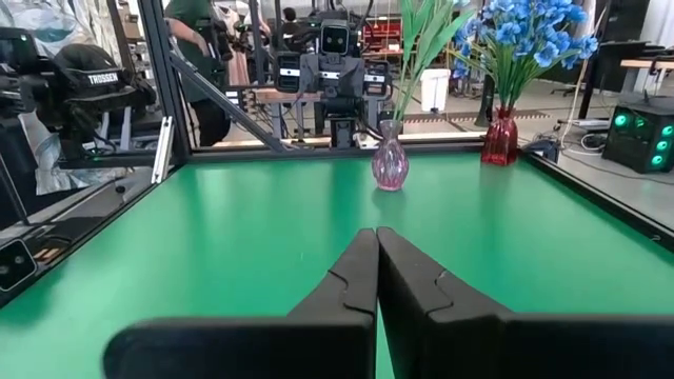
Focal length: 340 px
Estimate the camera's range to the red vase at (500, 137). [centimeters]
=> 67.8cm
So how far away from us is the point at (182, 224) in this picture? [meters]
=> 0.518m
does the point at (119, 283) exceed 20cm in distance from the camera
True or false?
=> true
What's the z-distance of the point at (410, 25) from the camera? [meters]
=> 0.512m
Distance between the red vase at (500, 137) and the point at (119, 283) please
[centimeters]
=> 67.8cm
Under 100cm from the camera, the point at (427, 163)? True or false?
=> true
